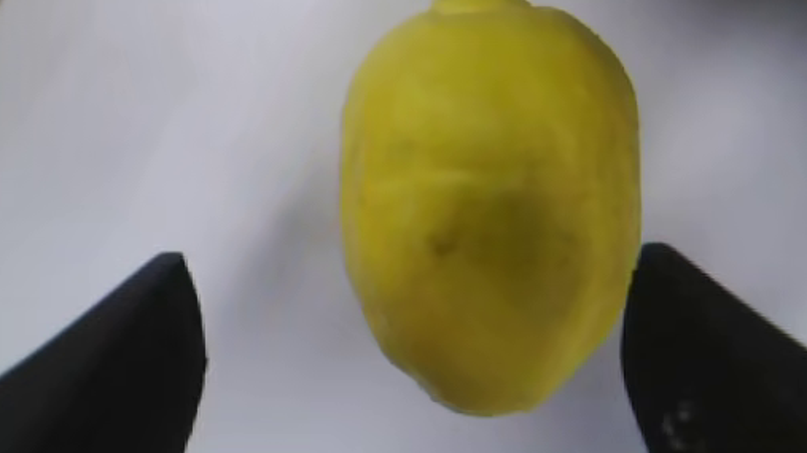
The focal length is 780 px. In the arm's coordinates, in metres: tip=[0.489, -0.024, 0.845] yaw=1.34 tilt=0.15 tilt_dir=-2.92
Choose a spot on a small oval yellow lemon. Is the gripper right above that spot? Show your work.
Small oval yellow lemon: pixel (489, 197)
Where the gripper would land: (421, 278)
Gap right in the image ~ 0.012 m
Gap up in the image ~ 0.015 m
Image right, in the arm's axes = (cos(yaw), sin(yaw)) = (cos(1.34), sin(1.34)) = (0.229, 0.973)
Image up, in the arm's axes = (-sin(yaw), cos(yaw)) = (-0.973, 0.229)
Move = gap right * image right + gap up * image up = 0.012 * (0.229, 0.973) + 0.015 * (-0.973, 0.229) = (-0.012, 0.015) m
New position = tip + move = (0.489, -0.024) + (-0.012, 0.015) = (0.477, -0.009) m
Distance to move = sqrt((-0.012)**2 + 0.015**2) = 0.019 m
Lined up (within 0.02 m)? 0.019 < 0.02, so yes
